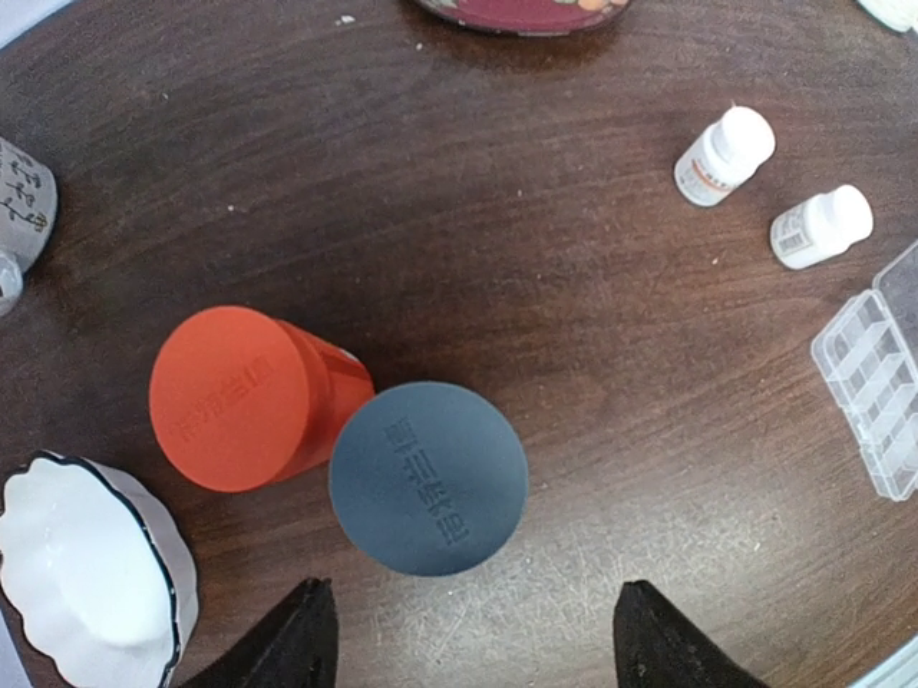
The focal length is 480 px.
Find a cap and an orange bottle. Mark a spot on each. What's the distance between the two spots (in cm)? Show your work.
Cap: pixel (428, 480), depth ≈ 11.8 cm
Orange bottle: pixel (253, 397), depth ≈ 12.0 cm
Offset across the image ≈ 5.1 cm
Depth offset = 12.0 - 11.8 = 0.2 cm
Total distance = √(offset across the image² + depth offset²) = √(5.1² + 0.2²) = 5.1 cm
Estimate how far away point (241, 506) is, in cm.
22.0
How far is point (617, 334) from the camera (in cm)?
23.4
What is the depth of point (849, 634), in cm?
22.1
